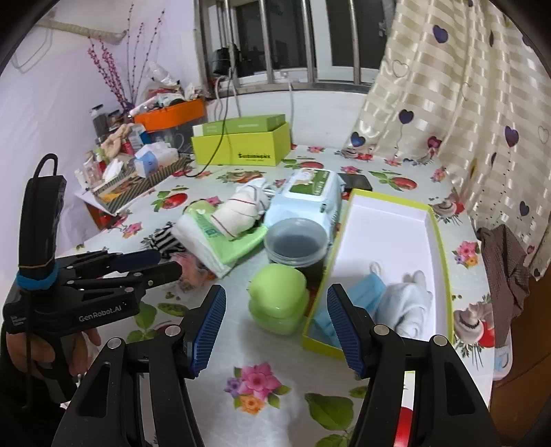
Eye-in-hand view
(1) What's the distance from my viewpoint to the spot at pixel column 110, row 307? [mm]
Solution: Approx. 101 mm
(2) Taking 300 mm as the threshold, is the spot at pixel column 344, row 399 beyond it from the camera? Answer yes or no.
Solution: No
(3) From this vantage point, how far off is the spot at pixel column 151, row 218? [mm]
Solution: Approx. 406 mm
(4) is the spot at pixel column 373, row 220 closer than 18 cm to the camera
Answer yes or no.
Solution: No
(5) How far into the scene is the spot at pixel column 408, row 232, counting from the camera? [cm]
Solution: Approx. 30.3 cm
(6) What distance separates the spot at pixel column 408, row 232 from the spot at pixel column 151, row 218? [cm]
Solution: Approx. 50.5 cm
